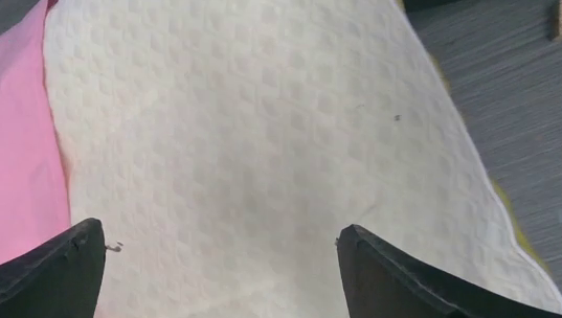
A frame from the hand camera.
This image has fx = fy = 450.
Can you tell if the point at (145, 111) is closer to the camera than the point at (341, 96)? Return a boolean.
False
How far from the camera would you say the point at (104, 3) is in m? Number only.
0.271
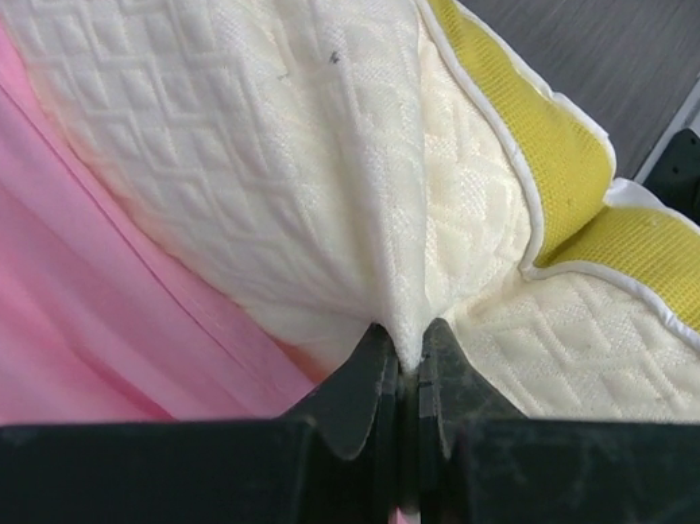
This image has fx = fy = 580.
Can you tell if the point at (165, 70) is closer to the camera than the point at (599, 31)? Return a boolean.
True
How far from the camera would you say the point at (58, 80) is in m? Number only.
0.166
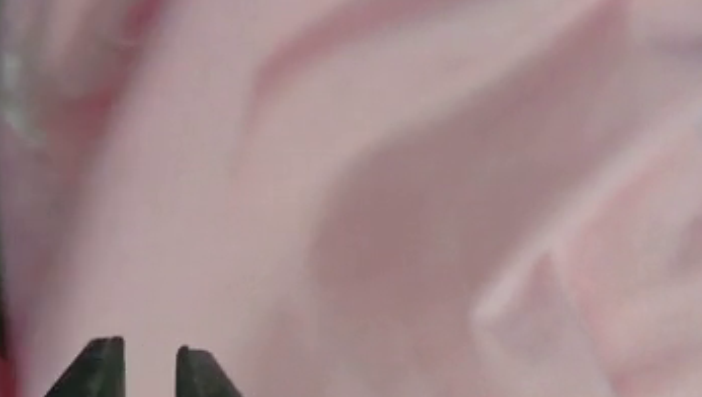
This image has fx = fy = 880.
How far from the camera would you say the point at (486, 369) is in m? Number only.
0.279
